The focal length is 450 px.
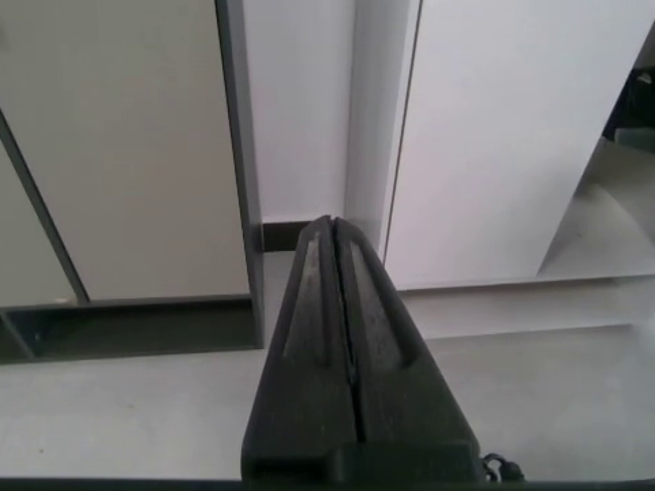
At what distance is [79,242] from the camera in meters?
0.563

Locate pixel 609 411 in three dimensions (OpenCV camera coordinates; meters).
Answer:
(0.433, 0.257, 0.709)

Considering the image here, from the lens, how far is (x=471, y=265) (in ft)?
2.237

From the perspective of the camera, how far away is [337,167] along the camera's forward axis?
864 millimetres

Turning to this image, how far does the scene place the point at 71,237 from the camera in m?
0.556

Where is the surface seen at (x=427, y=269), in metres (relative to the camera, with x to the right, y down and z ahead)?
(0.148, 0.036, 0.675)

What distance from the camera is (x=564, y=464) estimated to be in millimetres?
647

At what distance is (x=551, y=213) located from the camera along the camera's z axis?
0.635 meters

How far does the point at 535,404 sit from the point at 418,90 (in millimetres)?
520

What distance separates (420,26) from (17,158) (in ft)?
1.524

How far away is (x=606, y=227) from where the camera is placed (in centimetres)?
80.4

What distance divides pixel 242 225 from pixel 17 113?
28.1 cm

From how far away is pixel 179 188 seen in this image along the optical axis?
535 mm

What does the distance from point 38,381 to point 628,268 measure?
0.965m

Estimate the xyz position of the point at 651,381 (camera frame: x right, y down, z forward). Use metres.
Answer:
(0.525, 0.221, 0.751)

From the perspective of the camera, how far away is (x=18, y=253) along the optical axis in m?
0.558

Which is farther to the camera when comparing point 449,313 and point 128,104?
point 449,313

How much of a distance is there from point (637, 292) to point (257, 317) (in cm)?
66.2

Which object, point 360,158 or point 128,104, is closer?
point 128,104

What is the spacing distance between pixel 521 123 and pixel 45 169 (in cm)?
56.3
